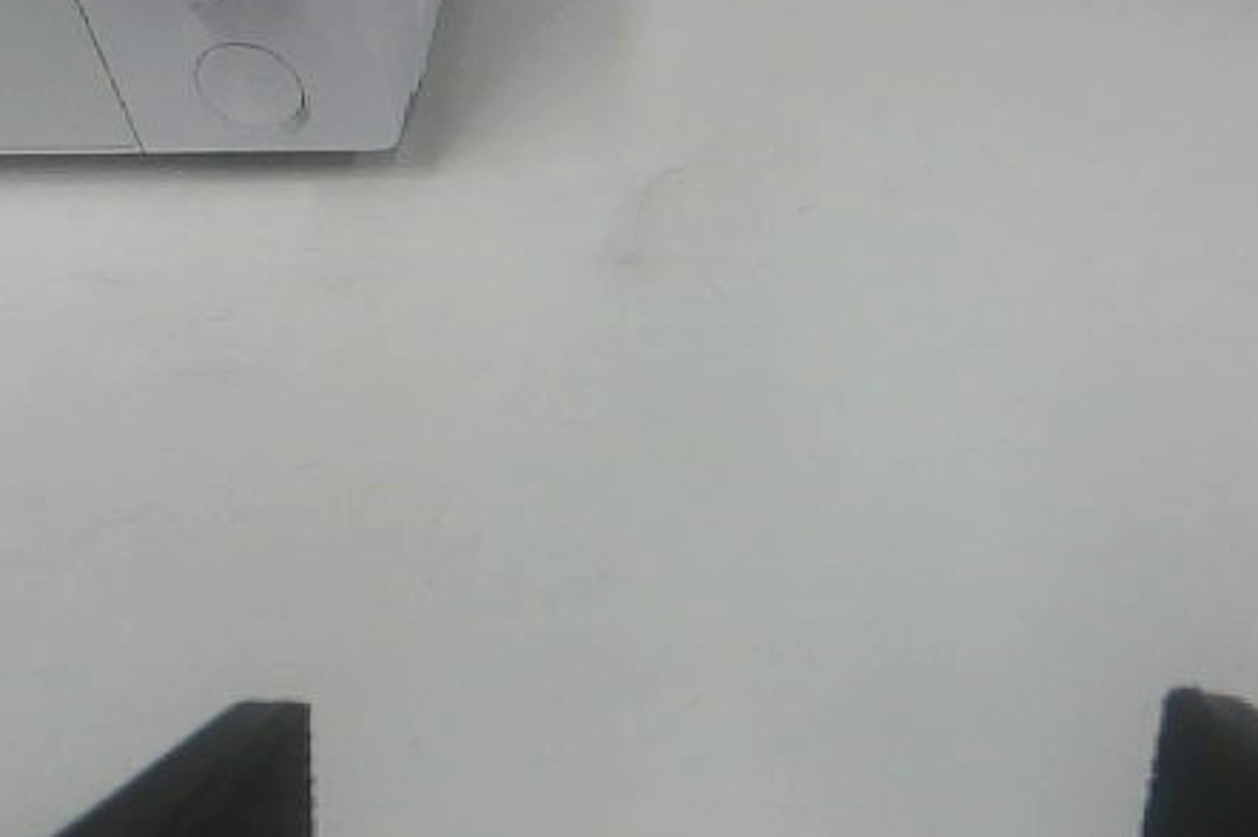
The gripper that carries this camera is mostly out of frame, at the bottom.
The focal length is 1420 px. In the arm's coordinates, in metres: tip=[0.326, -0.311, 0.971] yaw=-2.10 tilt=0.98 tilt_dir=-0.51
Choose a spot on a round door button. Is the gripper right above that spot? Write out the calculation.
Round door button: at (251, 86)
Spot straight below the gripper: below the picture
Gap right in the picture ≈ -0.162 m
Gap up in the picture ≈ 0.341 m
Picture right, in the arm's axes = (cos(yaw), sin(yaw)) = (cos(-2.10), sin(-2.10)) = (-0.505, -0.863)
Picture up, in the arm's axes = (-sin(yaw), cos(yaw)) = (0.863, -0.505)
Move = gap right * picture right + gap up * picture up = -0.162 * (-0.505, -0.863) + 0.341 * (0.863, -0.505) = (0.376, -0.032) m
New position = tip + move = (0.326, -0.311) + (0.376, -0.032) = (0.702, -0.343) m
Distance to move = sqrt(0.376^2 + (-0.032)^2) = 0.377 m
Lined up (within 0.02 m)? 0.377 >= 0.02, so no
